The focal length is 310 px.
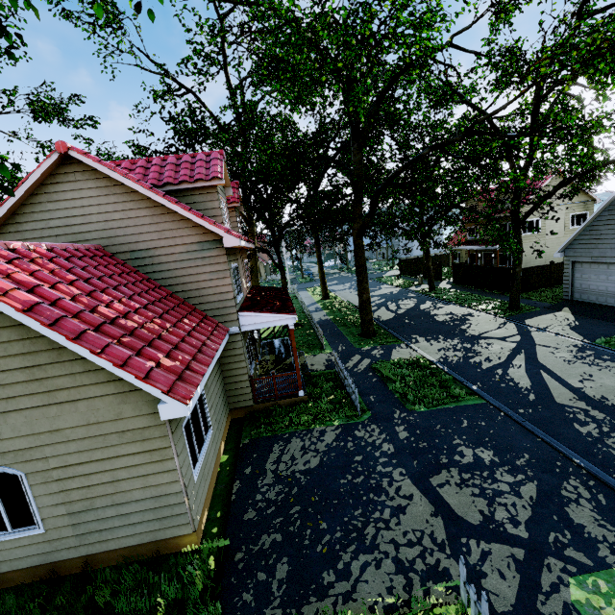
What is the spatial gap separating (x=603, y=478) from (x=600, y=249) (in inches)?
623

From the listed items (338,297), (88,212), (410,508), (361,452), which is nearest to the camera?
(410,508)

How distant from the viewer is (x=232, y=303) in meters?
10.5

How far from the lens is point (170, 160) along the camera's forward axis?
10477 millimetres

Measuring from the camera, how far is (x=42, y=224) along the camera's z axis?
9.44 metres

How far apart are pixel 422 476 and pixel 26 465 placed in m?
8.34

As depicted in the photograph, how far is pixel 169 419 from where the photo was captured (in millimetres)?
5848

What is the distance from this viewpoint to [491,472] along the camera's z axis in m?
7.45

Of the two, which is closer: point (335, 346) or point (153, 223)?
point (153, 223)

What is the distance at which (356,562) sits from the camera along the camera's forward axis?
5672mm

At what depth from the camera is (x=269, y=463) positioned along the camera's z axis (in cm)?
857

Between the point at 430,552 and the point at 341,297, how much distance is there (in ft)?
94.7

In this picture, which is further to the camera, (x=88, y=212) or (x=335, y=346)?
(x=335, y=346)

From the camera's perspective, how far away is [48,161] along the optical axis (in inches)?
351

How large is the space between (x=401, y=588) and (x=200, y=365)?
552 centimetres

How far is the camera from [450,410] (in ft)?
33.4

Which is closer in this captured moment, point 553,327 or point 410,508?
point 410,508

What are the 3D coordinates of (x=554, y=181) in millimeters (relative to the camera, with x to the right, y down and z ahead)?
(23172, -11834, 28797)

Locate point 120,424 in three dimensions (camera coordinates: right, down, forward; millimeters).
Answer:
(-3485, 2177, 5734)

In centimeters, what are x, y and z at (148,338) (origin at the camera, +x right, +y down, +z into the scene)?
(-335, 66, 647)

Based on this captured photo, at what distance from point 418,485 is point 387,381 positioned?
18.5 ft

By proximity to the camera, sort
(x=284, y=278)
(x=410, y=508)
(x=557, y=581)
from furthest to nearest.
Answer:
(x=284, y=278)
(x=410, y=508)
(x=557, y=581)

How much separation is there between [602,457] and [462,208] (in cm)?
1691
